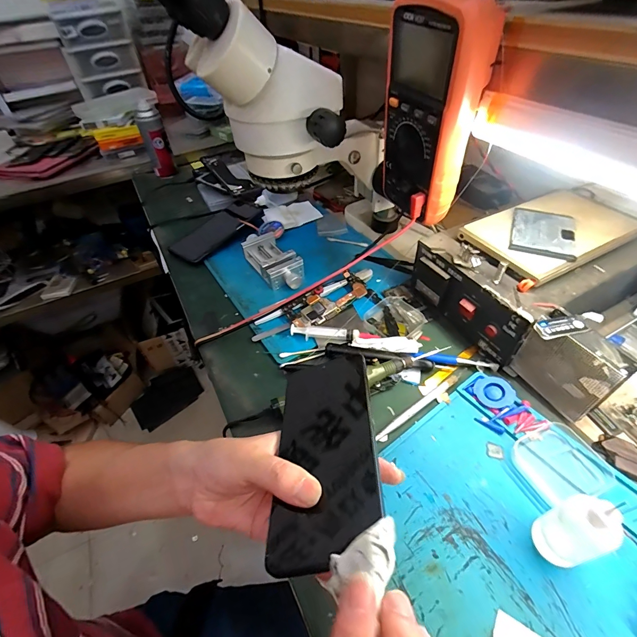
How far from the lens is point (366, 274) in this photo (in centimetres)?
50.8

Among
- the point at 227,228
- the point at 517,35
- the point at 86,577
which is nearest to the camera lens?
the point at 517,35

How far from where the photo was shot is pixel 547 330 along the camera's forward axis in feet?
1.02

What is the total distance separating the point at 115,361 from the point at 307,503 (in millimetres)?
1261

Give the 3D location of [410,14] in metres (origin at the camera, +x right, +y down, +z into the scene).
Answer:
(0.072, -0.238, 0.270)

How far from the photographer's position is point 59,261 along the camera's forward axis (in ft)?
3.09

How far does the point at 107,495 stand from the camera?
1.030 feet

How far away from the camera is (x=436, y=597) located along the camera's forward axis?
25.6 centimetres

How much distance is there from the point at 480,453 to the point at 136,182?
0.87 metres

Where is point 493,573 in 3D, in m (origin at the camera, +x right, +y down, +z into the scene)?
(0.134, 0.196, 0.264)

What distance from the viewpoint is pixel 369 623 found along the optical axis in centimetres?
14.5

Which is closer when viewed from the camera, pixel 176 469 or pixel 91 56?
pixel 176 469

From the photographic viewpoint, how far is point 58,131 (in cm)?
93.0

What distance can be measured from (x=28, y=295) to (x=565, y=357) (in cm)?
113.4

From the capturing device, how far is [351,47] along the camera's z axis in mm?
746

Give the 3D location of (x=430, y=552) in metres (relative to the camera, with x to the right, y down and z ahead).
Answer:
(0.089, 0.187, 0.276)

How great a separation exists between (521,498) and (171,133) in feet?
3.50

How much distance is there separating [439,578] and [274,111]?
438 mm

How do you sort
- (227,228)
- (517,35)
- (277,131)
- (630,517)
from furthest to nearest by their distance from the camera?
(227,228) → (277,131) → (630,517) → (517,35)

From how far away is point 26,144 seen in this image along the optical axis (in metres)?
0.94

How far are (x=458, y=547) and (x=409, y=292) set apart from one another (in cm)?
30.6

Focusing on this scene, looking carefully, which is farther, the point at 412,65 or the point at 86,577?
the point at 86,577

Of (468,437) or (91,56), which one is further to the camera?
(91,56)
